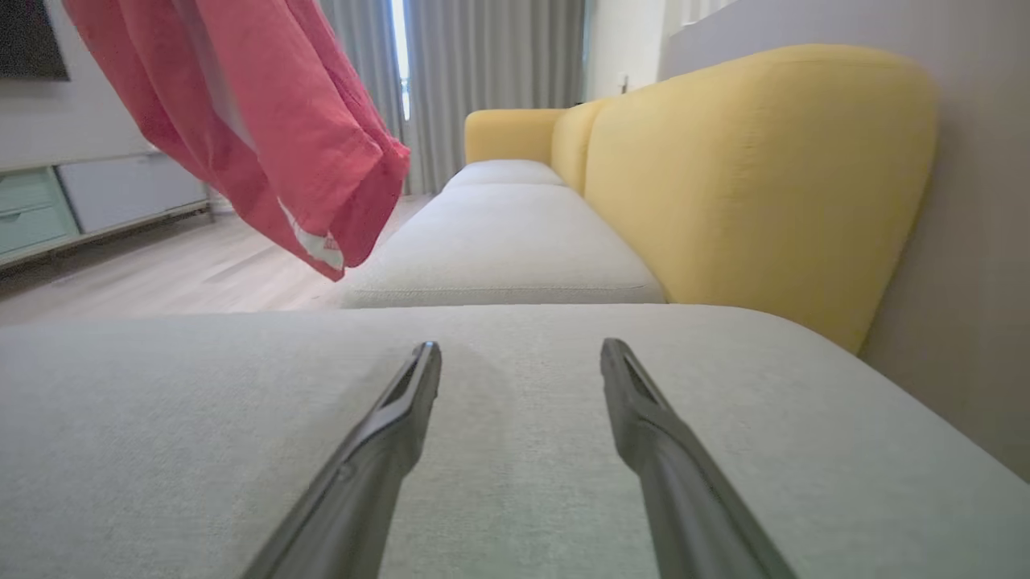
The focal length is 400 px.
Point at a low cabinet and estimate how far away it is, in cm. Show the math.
Position in the image: (88, 202)
Endpoints: (84, 162), (104, 234)
Size in the image = sqrt((104 - 84)^2 + (234 - 162)^2) = 75 px
True size ≈ 34.1 cm
Distance from the camera = focal length * true size / size in the image = 400 * 34.1 / 75 = 181.9 cm
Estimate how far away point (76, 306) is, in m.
1.437
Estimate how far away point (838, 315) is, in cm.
60.1
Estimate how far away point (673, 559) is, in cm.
6.3
